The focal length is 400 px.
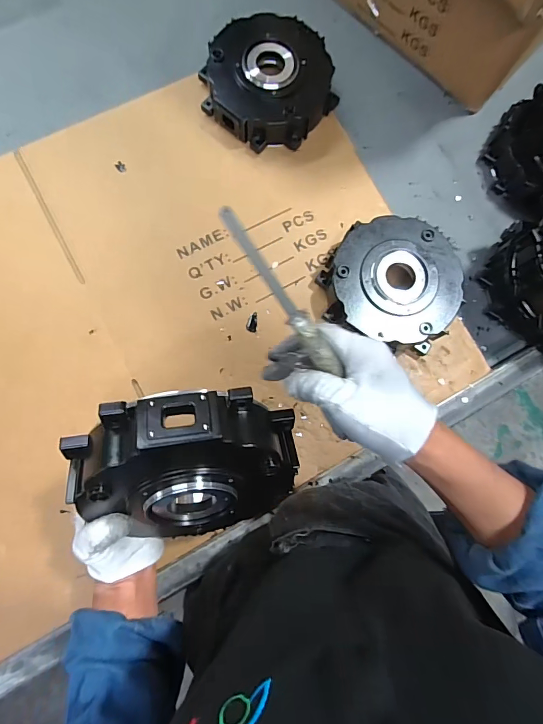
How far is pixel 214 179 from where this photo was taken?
1.867ft

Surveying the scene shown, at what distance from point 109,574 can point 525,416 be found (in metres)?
1.47

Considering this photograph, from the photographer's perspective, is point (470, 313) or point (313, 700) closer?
point (313, 700)

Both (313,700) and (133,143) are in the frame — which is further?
(133,143)

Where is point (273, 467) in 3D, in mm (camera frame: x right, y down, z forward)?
(2, 82, 309)

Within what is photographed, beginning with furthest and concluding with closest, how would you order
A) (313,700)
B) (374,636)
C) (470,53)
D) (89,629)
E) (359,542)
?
(470,53)
(359,542)
(89,629)
(374,636)
(313,700)

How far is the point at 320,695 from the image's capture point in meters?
0.18

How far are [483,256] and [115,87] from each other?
1.969 feet

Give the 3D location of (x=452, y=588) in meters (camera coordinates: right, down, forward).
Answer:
(0.122, 0.153, 0.264)

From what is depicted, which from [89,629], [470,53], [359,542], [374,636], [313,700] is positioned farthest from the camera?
[470,53]

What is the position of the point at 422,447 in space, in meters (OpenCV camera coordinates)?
(0.099, 0.056, 0.260)

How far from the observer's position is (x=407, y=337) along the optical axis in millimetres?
498

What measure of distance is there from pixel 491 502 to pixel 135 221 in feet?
1.73

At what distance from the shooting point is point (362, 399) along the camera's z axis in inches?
10.18

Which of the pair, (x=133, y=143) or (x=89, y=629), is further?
(x=133, y=143)

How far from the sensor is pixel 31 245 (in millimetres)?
541

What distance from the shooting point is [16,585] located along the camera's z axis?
47.3cm

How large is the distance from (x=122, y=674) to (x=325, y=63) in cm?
73.7

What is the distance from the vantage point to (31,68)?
59.7 cm

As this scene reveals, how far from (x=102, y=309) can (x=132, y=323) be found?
0.143 feet

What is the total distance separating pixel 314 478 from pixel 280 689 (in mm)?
329

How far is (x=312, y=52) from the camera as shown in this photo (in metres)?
0.55

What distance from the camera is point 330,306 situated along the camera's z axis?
528 millimetres
